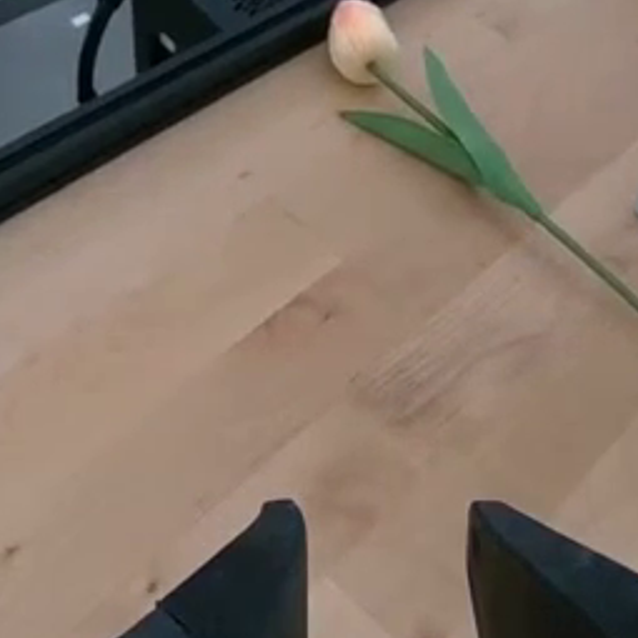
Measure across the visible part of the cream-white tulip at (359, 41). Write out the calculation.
Actual size ≈ 3.5 cm
Endpoints: (329, 41), (396, 41)
Apparent size = 396 − 329 = 67 px
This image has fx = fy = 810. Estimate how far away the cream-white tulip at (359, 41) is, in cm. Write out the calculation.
Depth = focal length × actual size ÷ apparent size = 810 × 3.5 ÷ 67 = 42.3 cm
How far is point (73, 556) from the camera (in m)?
0.291
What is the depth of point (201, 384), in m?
0.332
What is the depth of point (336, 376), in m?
0.342
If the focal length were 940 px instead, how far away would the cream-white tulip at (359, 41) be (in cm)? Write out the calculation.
Depth = focal length × actual size ÷ apparent size = 940 × 3.5 ÷ 67 = 49.1 cm
